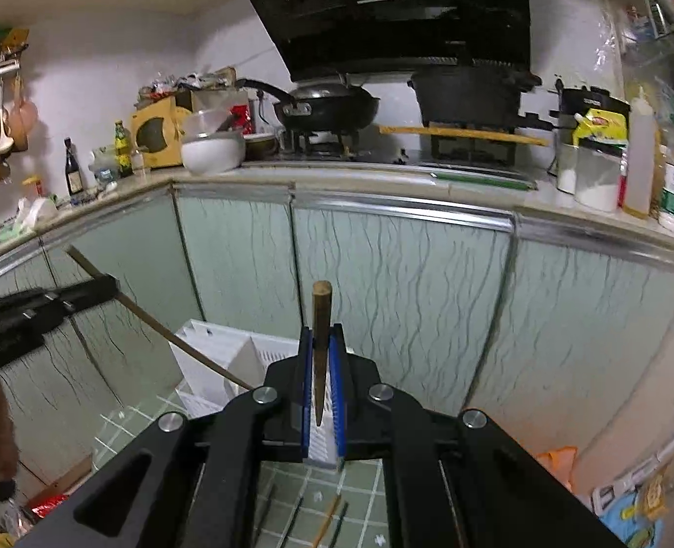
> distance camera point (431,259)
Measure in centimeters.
It's 53.8 centimeters away.
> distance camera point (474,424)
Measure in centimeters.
It's 6.7 centimeters away.
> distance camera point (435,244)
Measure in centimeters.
It's 52.2 centimeters away.
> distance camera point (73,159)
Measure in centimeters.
It's 81.3 centimeters away.
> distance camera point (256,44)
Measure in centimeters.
It's 104.0 centimeters away.
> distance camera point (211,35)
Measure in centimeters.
It's 109.0 centimeters away.
